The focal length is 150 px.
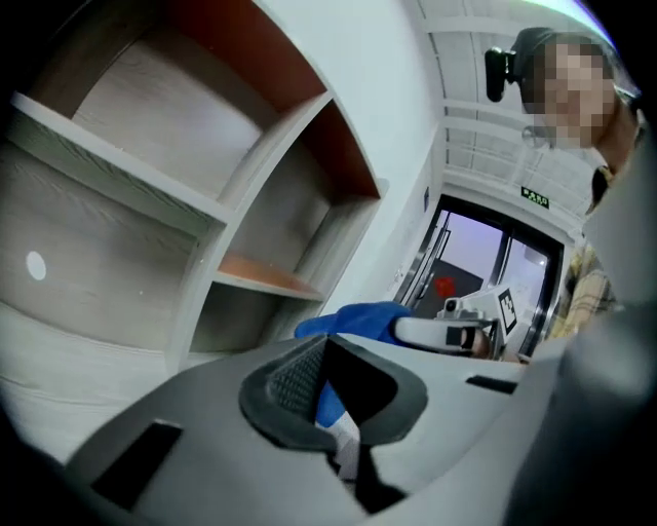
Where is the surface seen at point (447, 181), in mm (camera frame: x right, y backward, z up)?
(1531, -1564, 1049)

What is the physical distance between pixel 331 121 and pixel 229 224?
0.224m

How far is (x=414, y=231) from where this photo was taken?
56.23 inches

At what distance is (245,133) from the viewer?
20.2cm

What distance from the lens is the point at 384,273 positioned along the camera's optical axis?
118.5 cm

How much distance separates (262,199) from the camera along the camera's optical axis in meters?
0.284

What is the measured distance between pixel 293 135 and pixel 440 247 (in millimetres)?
2883

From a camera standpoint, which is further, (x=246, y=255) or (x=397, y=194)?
(x=397, y=194)

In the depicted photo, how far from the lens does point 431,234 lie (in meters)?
1.812

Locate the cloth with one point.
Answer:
(354, 317)

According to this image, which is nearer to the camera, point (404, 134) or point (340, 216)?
point (340, 216)

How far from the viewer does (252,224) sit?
0.291m

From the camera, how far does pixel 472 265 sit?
2.639 meters

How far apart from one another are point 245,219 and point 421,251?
6.795ft

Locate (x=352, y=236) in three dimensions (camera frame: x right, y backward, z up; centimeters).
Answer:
(6.0, -36.5, 6.3)

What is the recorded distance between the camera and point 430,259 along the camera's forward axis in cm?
209.3

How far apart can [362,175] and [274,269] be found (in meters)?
0.291

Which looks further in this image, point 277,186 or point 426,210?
point 426,210
